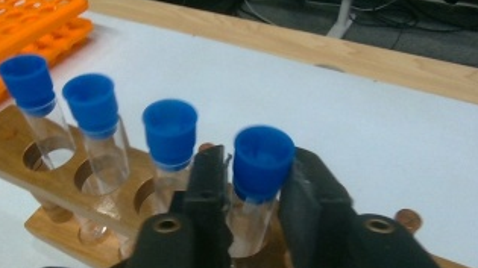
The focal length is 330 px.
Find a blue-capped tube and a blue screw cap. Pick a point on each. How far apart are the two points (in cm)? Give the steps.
Blue-capped tube: at (88, 91), depth ≈ 11.1 cm
Blue screw cap: at (169, 115), depth ≈ 10.0 cm
Difference in the image plane ≈ 3.0 cm
Depth difference = 11.1 − 10.0 = 1.1 cm
Total distance = √(difference in the image plane² + depth difference²) = √(3.0² + 1.1²) = 3.2 cm
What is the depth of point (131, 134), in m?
0.274
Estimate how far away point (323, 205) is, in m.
0.070
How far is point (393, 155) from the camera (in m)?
0.248
